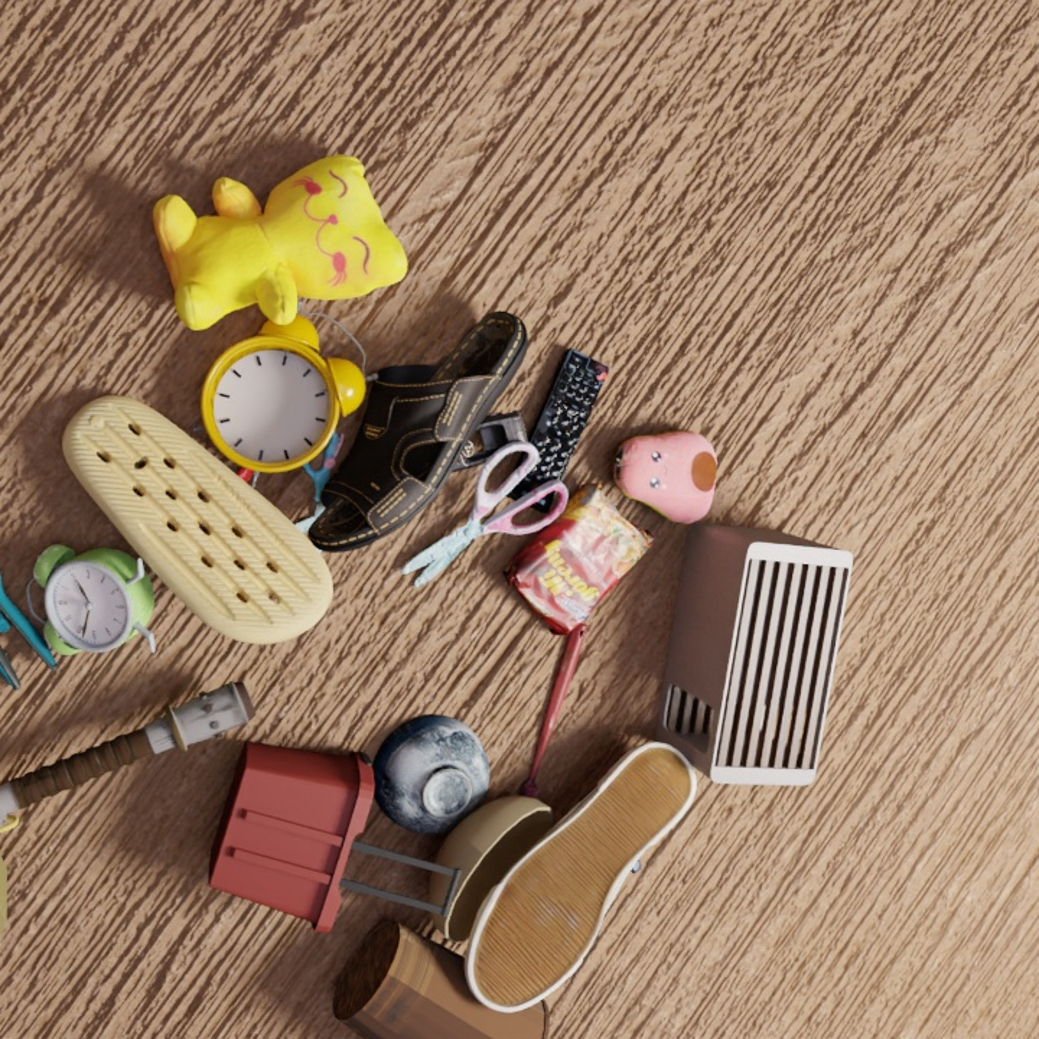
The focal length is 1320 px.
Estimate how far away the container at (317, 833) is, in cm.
117.1
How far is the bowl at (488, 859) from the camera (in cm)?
123.6
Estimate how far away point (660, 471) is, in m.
1.235
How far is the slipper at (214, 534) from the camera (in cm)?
110.6
